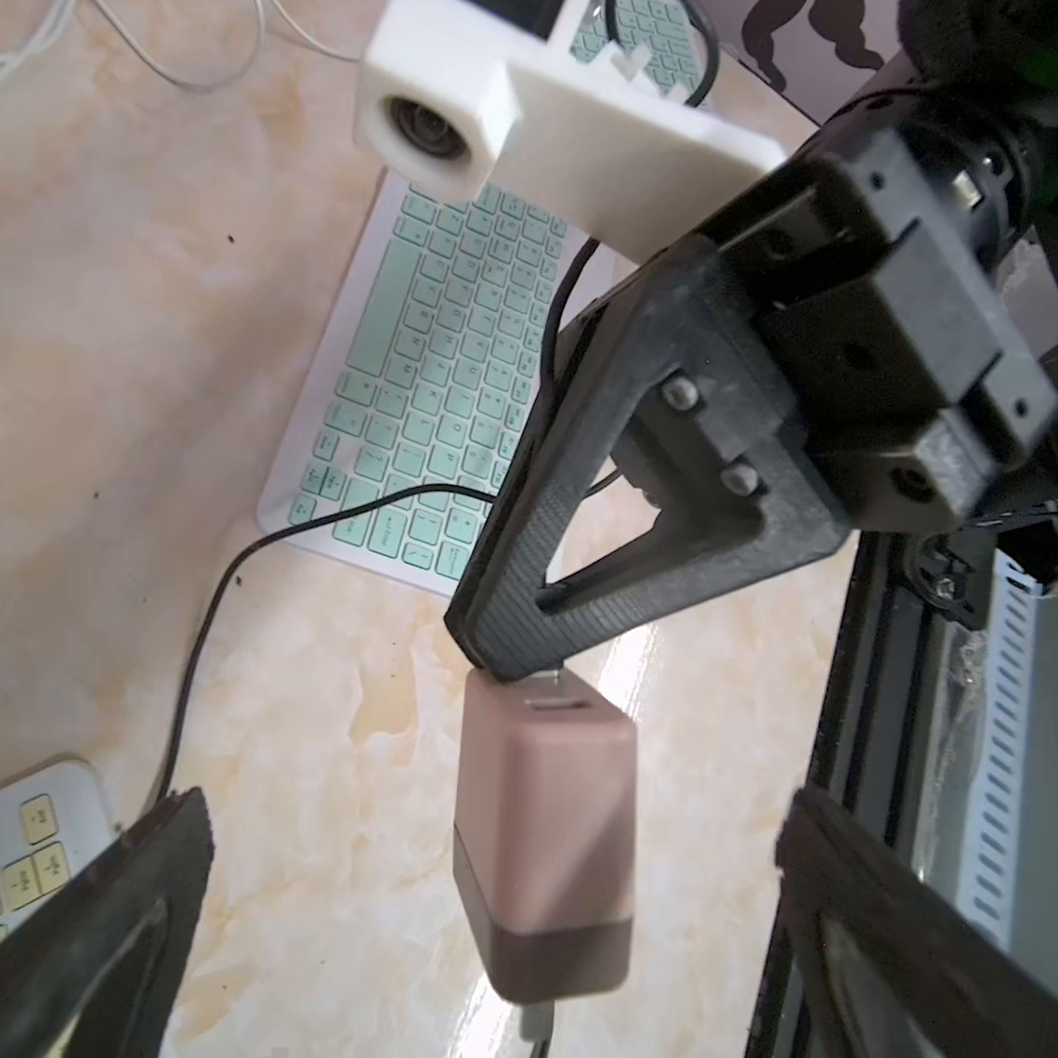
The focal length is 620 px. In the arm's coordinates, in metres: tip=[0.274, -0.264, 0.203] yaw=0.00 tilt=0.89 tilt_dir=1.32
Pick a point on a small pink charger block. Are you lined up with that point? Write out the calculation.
Small pink charger block: at (542, 850)
Where the gripper would land if it went straight down: (356, 778)
Gap right in the image ≈ 0.013 m
Gap up in the image ≈ -0.004 m
Image right, in the arm's axes = (cos(yaw), sin(yaw)) = (cos(0.00), sin(0.00)) = (1.000, 0.000)
Image up, in the arm's axes = (-sin(yaw), cos(yaw)) = (0.000, 1.000)
Move = gap right × image right + gap up × image up = 0.013 × (1.000, 0.000) + (-0.004) × (0.000, 1.000) = (0.013, -0.004) m
Target = tip + move = (0.274, -0.264) + (0.013, -0.004) = (0.287, -0.268) m
Distance to move = √(0.013² + (-0.004)²) = 0.014 m
Lined up (within 0.02 m)? 0.014 < 0.02, so yes
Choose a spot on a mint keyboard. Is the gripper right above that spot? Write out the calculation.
Mint keyboard: at (436, 358)
Where the gripper would land if it went straight down: (356, 778)
Gap right in the image ≈ 0.028 m
Gap up in the image ≈ 0.197 m
Image right, in the arm's axes = (cos(yaw), sin(yaw)) = (cos(0.00), sin(0.00)) = (1.000, 0.000)
Image up, in the arm's axes = (-sin(yaw), cos(yaw)) = (0.000, 1.000)
Move = gap right × image right + gap up × image up = 0.028 × (1.000, 0.000) + 0.197 × (0.000, 1.000) = (0.028, 0.197) m
Target = tip + move = (0.274, -0.264) + (0.028, 0.197) = (0.302, -0.067) m
Distance to move = √(0.028² + 0.197²) = 0.199 m
Lined up (within 0.02 m)? 0.199 ≥ 0.02, so no
